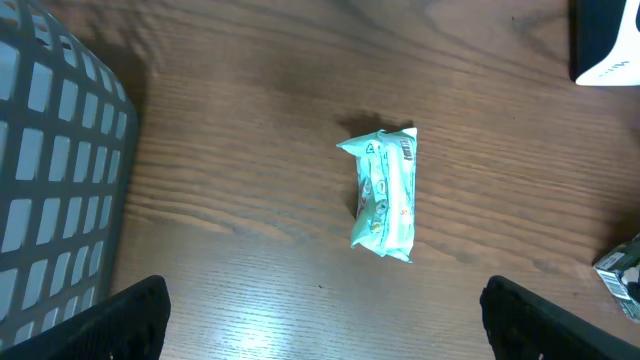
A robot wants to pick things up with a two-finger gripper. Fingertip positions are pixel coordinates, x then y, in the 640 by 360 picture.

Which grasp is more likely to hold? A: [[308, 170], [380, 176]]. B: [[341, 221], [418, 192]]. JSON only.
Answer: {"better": "B", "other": "finger_hits_object"}

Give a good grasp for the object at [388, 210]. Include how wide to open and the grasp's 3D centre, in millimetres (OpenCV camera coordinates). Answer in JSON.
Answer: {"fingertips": [[347, 188], [419, 194]], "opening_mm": 69, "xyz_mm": [58, 10, 309]}

